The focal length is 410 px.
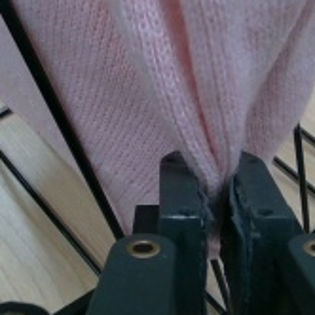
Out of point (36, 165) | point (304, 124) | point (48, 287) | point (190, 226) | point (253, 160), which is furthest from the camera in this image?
point (304, 124)

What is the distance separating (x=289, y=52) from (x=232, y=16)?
0.024 metres

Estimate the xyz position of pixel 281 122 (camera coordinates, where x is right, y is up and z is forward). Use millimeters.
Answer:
(35, 10, 114)

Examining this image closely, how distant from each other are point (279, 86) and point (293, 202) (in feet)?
0.507

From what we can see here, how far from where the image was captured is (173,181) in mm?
92

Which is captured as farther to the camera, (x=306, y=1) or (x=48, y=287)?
(x=48, y=287)

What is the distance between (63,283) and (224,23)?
0.174 metres

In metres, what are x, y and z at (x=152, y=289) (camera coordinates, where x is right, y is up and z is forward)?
(-0.001, -0.019, 0.060)

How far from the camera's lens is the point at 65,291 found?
0.210 metres

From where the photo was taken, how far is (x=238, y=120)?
8.9 centimetres

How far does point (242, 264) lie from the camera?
0.077m

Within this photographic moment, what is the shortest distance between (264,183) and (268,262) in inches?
0.78

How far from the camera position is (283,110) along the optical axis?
0.111 metres

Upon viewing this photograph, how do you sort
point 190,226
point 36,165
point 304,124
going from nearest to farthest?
point 190,226 → point 36,165 → point 304,124

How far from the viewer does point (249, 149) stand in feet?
0.389

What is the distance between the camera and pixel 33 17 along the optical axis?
9.8 centimetres

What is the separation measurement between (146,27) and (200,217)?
37 mm

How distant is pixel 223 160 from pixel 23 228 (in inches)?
6.54

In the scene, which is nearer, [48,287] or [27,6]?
[27,6]

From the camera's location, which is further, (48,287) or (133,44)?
(48,287)

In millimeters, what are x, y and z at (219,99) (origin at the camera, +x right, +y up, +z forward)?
(13, 12, 85)

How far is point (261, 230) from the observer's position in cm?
7.5

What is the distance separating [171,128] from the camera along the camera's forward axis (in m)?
0.089
